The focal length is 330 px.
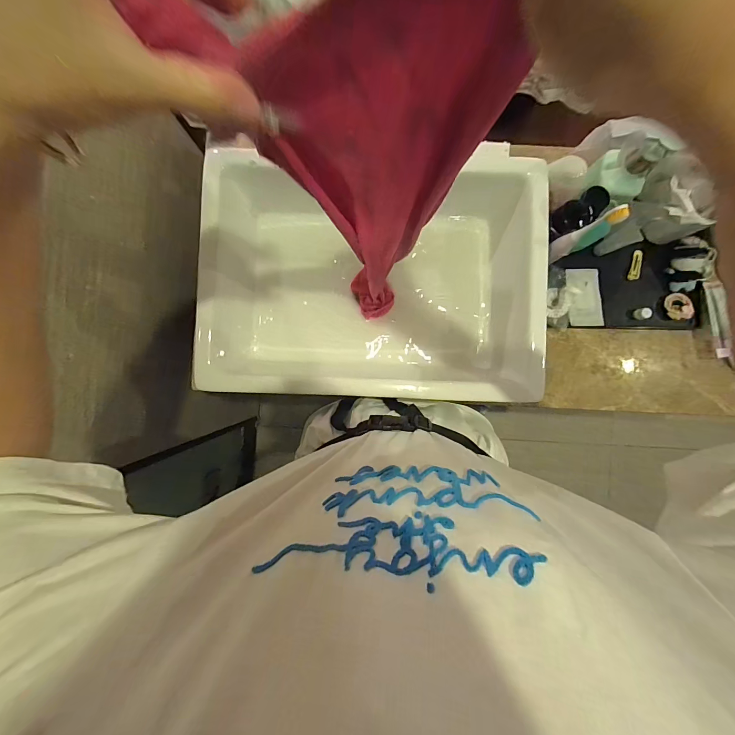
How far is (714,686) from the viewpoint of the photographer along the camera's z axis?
140mm

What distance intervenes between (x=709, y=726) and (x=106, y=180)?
2.538 ft

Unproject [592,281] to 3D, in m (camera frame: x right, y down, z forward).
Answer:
(0.416, -0.159, 0.612)

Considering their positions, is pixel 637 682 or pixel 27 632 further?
pixel 27 632

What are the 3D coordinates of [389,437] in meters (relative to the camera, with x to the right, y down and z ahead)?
(0.026, 0.080, 0.379)

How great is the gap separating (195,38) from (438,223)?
0.50 m

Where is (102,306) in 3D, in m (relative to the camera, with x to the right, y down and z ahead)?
(-0.415, -0.095, 0.518)

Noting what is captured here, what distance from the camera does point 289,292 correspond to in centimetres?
62.3

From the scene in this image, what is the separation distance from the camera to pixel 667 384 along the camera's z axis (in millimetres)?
605

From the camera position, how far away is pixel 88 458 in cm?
51.0

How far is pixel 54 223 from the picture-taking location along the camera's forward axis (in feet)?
1.39

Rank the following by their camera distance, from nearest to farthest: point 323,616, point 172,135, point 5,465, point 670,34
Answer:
point 670,34 < point 323,616 < point 5,465 < point 172,135

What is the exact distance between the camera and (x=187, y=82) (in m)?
0.15

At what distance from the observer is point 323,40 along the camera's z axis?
15.2 centimetres

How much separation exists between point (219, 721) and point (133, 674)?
0.177ft

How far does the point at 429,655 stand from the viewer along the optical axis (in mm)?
139

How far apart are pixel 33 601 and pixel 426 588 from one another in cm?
20.2

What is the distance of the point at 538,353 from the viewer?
0.48 m

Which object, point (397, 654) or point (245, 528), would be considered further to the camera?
point (245, 528)

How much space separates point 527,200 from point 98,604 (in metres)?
0.61

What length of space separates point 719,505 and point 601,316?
500 millimetres

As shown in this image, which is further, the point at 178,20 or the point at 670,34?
the point at 178,20

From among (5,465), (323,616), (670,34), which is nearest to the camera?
(670,34)
